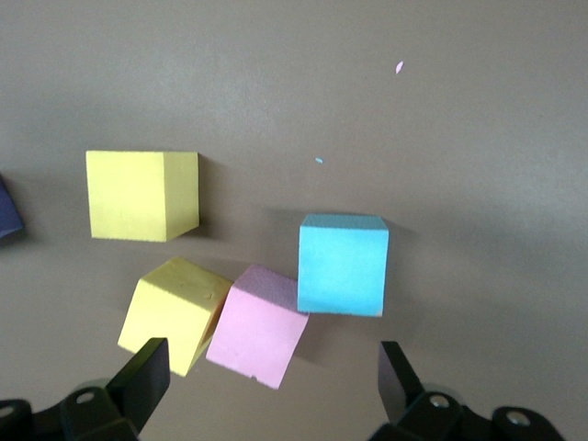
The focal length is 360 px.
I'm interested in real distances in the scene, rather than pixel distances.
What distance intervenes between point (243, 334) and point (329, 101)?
190 mm

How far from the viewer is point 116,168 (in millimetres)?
250

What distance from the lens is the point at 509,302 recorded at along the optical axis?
29.0 centimetres

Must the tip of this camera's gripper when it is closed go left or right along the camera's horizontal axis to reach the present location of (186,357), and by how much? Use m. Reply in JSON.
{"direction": "left", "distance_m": 0.073}

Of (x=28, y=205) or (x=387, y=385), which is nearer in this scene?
(x=387, y=385)

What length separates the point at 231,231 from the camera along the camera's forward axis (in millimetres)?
310

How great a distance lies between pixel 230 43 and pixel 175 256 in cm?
18.5

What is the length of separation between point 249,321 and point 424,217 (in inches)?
6.26

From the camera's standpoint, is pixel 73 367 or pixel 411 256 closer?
pixel 411 256

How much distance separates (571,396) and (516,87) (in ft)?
0.85

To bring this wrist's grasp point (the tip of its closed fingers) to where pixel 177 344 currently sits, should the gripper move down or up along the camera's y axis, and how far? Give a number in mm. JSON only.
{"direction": "down", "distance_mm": 28}

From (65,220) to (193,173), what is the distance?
140mm

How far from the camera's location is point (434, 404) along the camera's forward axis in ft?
0.34

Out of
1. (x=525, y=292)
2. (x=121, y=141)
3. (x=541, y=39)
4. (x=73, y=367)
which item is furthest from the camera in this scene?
(x=73, y=367)

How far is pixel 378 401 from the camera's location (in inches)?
12.69

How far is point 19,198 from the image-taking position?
331mm

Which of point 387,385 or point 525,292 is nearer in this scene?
point 387,385

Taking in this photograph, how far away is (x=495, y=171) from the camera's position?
273mm

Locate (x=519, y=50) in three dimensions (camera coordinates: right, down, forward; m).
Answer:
(0.161, -0.126, 0.255)

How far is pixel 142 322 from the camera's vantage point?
0.876 ft

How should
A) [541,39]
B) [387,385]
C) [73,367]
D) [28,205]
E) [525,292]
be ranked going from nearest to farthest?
[387,385] → [541,39] → [525,292] → [28,205] → [73,367]

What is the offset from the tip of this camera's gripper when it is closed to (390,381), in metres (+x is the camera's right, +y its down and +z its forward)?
(0.045, -0.004, -0.033)

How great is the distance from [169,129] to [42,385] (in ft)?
0.99

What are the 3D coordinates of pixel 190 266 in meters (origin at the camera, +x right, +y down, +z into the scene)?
(-0.093, 0.037, 0.313)

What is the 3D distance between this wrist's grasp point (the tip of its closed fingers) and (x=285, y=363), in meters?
0.10

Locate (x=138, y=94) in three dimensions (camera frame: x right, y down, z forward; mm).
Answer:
(-134, -110, 298)

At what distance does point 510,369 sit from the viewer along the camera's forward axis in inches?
11.85
